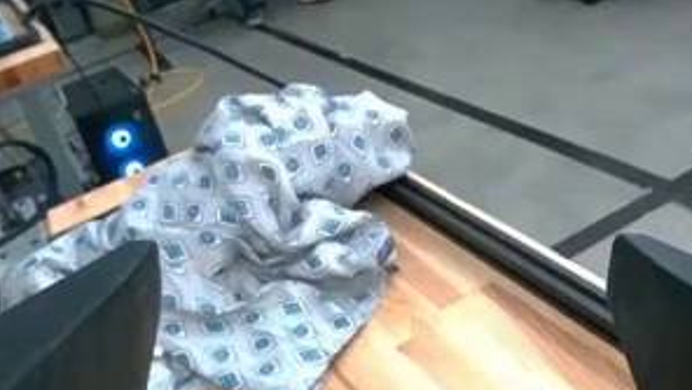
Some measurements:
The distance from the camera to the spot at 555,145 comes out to 2.5 m.
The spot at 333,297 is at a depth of 0.6 m.
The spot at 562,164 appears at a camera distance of 2.4 m.
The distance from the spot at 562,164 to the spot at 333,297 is 1.9 m.
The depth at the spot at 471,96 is 3.0 m.
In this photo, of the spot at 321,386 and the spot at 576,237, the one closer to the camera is the spot at 321,386.
